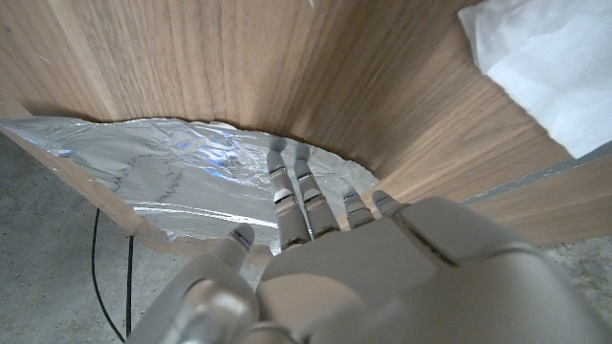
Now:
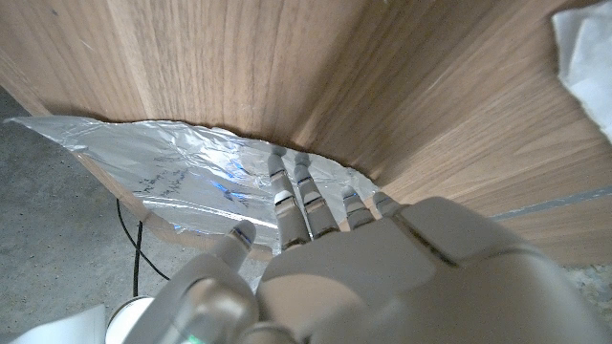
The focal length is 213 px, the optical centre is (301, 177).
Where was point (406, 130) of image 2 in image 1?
[360, 123]
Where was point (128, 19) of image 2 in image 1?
[80, 32]
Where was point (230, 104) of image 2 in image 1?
[192, 108]
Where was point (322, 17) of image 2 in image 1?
[259, 22]
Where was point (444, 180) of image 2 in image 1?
[406, 169]
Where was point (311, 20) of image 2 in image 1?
[250, 25]
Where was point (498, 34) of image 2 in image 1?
[419, 30]
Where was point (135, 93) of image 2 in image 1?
[98, 102]
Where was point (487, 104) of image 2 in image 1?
[426, 94]
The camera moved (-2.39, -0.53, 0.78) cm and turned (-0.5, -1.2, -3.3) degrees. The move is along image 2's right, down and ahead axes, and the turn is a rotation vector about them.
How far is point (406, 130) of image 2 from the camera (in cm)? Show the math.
Same point in image 1: (360, 123)
Lens distortion: small
With the camera's turn undone = (360, 123) rotated by (0.5, 1.2, 3.3) degrees = (368, 124)
Shift in x = 368 - 406 = -38 px
Pixels from centre = 368 - 301 = 67 px
Depth = (focal length * move right - pixels from centre * move ahead) / shift = (213 * (-2.39) - 67 * 0.78) / (-38) = (-509.07 - 52.26) / (-38) = -561.33 / (-38) = 14.8 cm
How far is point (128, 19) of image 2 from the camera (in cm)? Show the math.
Same point in image 1: (80, 32)
Lens distortion: small, but non-square pixels can throw off triangulation
Depth by eye: about 10.8 cm
